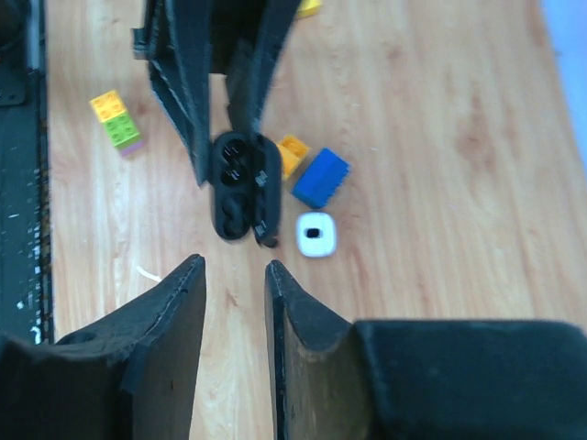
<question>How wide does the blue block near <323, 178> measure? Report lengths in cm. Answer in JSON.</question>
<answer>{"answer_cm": 4.3}</answer>
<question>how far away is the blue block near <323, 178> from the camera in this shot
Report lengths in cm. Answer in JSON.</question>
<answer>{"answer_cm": 47.1}</answer>
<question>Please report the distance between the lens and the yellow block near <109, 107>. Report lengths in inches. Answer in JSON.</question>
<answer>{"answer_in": 18.0}</answer>
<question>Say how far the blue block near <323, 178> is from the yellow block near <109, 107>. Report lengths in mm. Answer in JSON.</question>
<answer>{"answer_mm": 264}</answer>
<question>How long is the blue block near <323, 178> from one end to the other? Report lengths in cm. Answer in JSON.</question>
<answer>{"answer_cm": 7.0}</answer>
